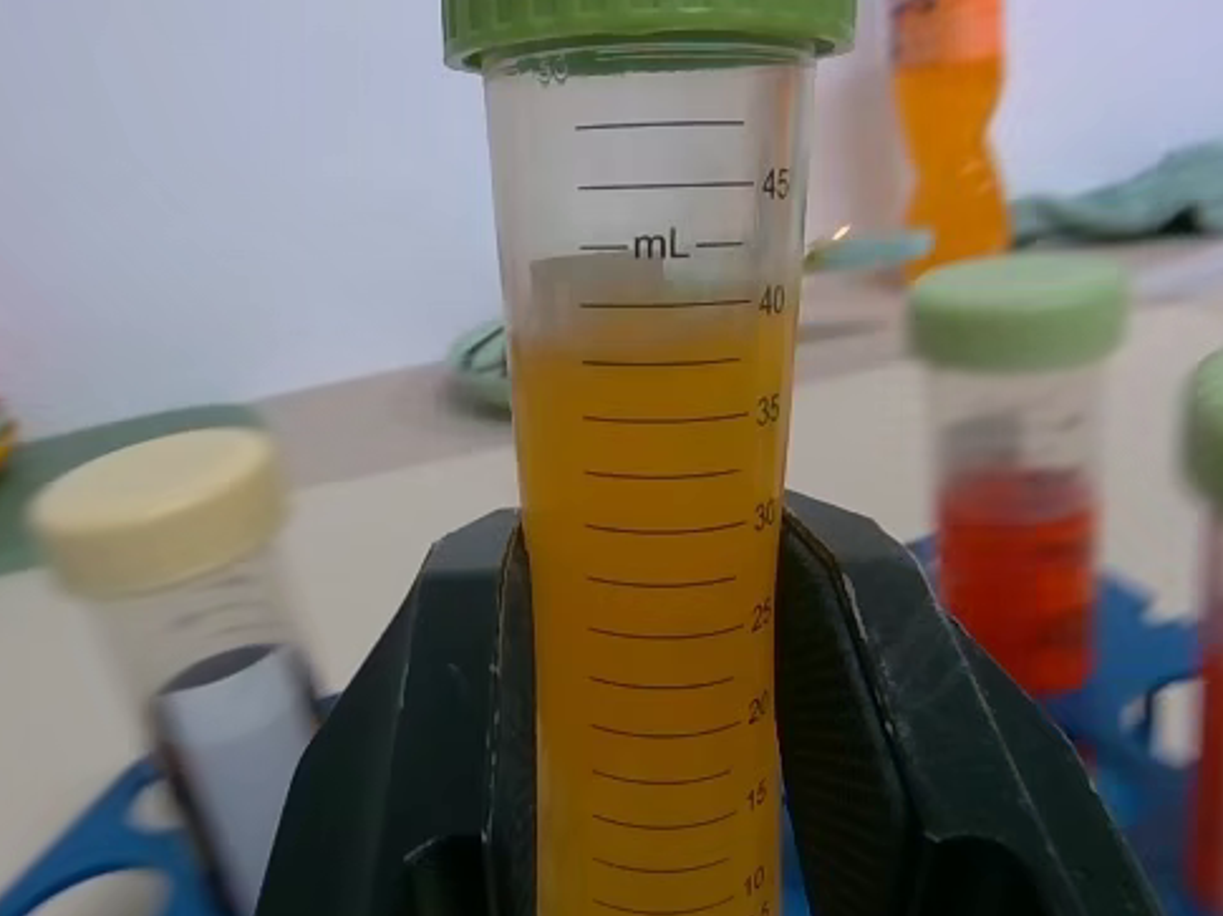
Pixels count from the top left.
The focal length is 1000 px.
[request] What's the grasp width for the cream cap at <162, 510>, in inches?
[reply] It's about 1.3 in across.
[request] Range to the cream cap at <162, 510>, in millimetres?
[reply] It's 134 mm away.
